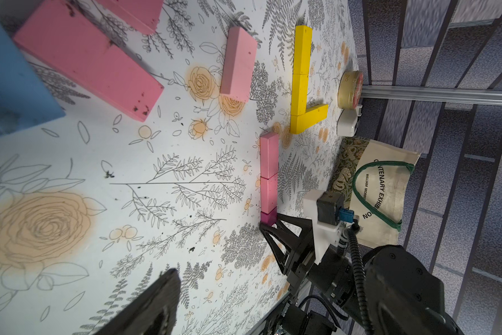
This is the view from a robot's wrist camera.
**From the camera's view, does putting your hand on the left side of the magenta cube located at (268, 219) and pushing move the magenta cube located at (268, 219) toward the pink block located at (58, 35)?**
no

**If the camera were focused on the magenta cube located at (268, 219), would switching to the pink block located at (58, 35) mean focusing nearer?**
yes

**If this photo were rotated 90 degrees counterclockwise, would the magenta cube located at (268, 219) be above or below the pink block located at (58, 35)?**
above

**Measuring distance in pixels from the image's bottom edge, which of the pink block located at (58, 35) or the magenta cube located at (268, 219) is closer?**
the magenta cube

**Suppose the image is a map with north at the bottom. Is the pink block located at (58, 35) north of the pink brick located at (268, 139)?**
no

